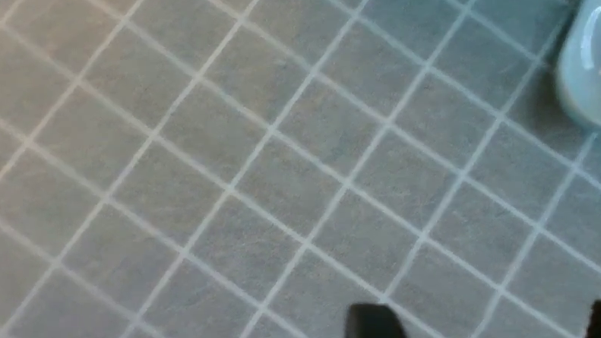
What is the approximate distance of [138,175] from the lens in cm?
33.8

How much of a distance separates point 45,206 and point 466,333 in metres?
0.218

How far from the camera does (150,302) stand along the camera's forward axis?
12.89 inches

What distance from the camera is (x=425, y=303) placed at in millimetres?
352

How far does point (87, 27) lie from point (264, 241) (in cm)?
14.2

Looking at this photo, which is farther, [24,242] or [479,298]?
[479,298]

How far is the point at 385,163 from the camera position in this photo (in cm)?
36.3

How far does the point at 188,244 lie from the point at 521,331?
0.173m

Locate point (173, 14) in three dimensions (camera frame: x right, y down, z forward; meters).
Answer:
(-0.066, -0.081, 0.357)

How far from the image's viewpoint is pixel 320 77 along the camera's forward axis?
365 millimetres

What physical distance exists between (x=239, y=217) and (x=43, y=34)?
13.6cm

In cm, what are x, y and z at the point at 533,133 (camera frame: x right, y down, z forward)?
(12.4, -1.9, 38.2)

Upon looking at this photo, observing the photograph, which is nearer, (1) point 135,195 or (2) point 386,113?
(1) point 135,195

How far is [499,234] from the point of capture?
1.204ft

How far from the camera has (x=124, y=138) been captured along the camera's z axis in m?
0.340

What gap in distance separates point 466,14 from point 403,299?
0.523 ft

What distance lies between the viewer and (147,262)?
331mm

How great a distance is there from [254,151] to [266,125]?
0.59 inches

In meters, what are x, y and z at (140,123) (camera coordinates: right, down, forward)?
(-0.081, -0.023, 0.343)

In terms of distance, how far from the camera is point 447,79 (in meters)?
0.379

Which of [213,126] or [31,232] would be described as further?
[213,126]
